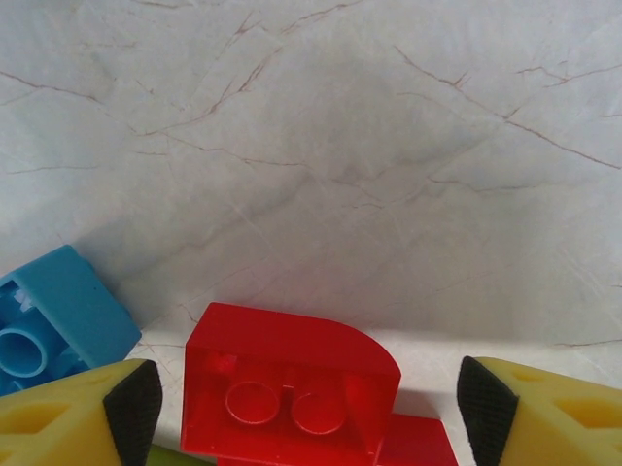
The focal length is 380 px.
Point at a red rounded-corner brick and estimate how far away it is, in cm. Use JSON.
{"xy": [292, 393], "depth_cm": 8.9}
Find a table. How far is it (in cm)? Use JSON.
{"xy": [340, 146], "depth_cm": 9.1}
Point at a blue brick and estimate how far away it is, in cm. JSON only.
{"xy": [53, 316], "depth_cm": 8.2}
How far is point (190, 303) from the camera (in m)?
0.106
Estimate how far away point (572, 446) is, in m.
0.055
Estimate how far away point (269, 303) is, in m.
0.105
